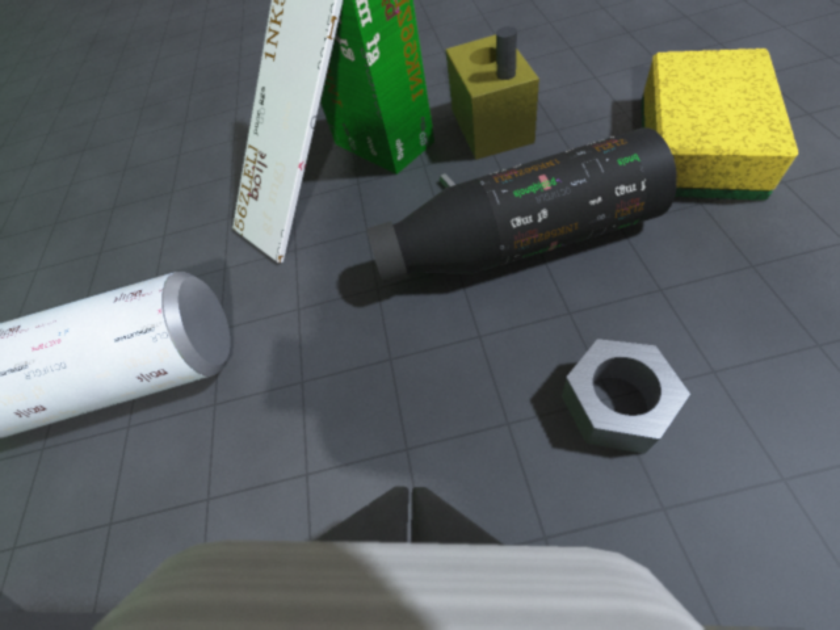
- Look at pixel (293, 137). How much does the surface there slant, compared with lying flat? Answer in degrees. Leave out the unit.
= 47
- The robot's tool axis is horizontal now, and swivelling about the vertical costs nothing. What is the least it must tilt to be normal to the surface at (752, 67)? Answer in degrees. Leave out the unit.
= 90
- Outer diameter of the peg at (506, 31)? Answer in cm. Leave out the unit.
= 1.1
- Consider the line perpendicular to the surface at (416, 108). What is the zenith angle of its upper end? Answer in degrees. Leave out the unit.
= 90
